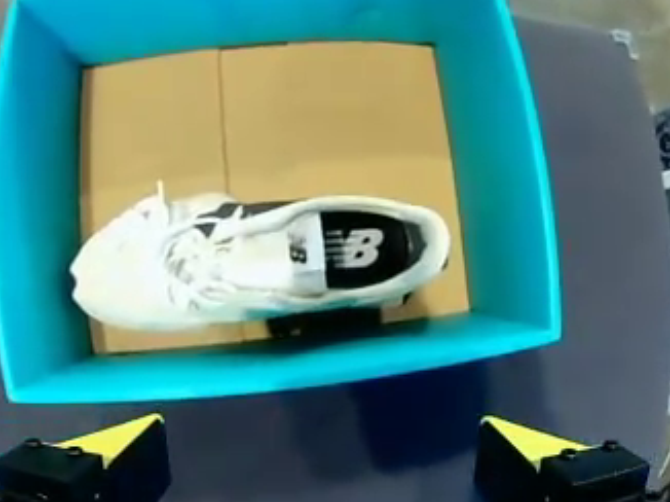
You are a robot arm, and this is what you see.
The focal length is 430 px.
Give me the depth of the point at 410,112. Report lengths in cm. Leave out the unit. -> 39.7
From this vantage point, how far off is the white sneaker @ 255,258, in cm? Leave out the unit. -> 28.0
What's the camera's distance to the point at 428,334, in cm? Leave out the unit. -> 31.2
How much more distant from the viewpoint is the point at 375,44 than the point at 118,268, in cm? Leave out the unit. -> 11.3
The point at 636,274 closer than 30 cm to the lens? Yes or no? -> No
Could you estimate how far the point at 46,365 is from the camera, in cm? Leave out the unit. -> 26.1
Quick one: depth of the point at 500,163, in cm? Leave out the unit. -> 31.2
